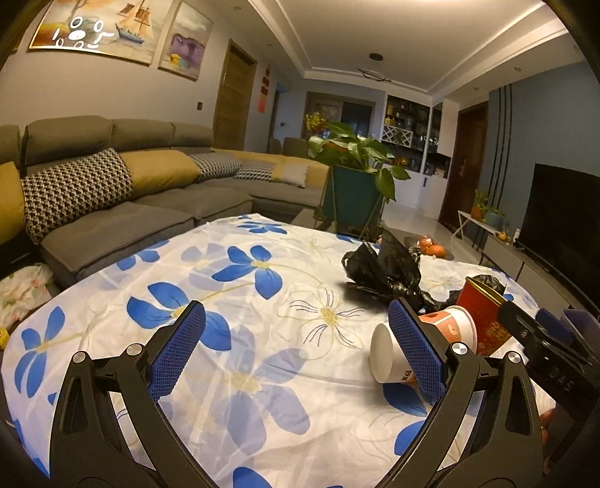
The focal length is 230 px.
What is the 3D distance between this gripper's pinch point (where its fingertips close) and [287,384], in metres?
0.08

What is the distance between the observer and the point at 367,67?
10.322ft

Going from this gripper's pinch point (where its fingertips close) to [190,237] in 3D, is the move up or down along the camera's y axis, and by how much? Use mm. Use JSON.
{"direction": "up", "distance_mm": 37}

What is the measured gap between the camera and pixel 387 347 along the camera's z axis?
146 mm

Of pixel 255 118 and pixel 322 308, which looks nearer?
pixel 322 308

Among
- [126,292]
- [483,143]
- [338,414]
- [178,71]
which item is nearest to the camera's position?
[338,414]

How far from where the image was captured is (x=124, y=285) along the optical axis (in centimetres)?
18.2

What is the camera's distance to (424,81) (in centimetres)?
297.9

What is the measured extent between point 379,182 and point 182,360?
48.8 cm

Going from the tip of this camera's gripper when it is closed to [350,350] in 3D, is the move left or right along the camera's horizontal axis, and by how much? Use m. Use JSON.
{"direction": "right", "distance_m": 0.047}

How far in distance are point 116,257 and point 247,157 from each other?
1872 mm

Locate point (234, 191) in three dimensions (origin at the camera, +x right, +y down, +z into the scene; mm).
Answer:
(-413, -309, 1406)

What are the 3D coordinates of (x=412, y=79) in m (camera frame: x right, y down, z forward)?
(2.094, -2.955, 3.054)

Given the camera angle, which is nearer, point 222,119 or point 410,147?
point 222,119

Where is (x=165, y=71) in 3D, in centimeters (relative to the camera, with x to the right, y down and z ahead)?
(-112.4, -141.7, 128.1)

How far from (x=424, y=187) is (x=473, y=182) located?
1.39 m

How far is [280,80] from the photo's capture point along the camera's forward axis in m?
3.75

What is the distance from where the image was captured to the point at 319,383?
0.15m

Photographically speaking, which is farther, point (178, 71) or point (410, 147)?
point (410, 147)

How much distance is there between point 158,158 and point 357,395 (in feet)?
5.10

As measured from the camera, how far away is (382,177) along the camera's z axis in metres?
0.47

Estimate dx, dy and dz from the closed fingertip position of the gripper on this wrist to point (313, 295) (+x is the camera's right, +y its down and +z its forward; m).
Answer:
(0.016, 0.024, 0.108)

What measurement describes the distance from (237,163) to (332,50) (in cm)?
277.1

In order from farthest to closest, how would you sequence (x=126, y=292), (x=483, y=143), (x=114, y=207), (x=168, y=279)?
(x=483, y=143), (x=114, y=207), (x=168, y=279), (x=126, y=292)

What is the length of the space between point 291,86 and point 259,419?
17.465ft

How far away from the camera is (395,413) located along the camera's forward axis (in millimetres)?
128

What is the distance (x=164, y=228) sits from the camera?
73.7 cm
